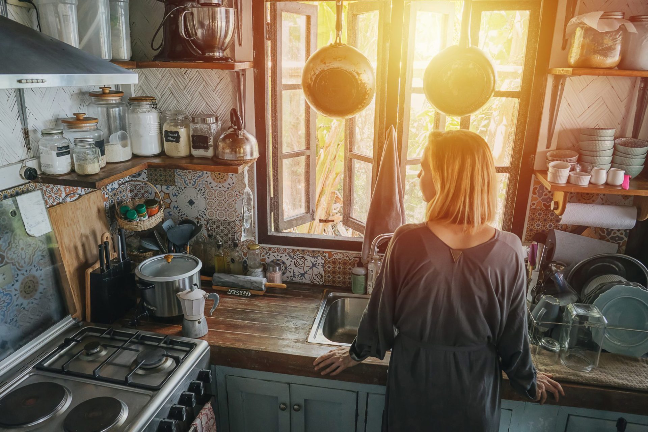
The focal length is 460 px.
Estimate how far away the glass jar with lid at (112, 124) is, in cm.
194.6
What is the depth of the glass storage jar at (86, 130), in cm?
179.0
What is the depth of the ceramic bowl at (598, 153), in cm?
183.6
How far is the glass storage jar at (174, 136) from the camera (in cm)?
204.1
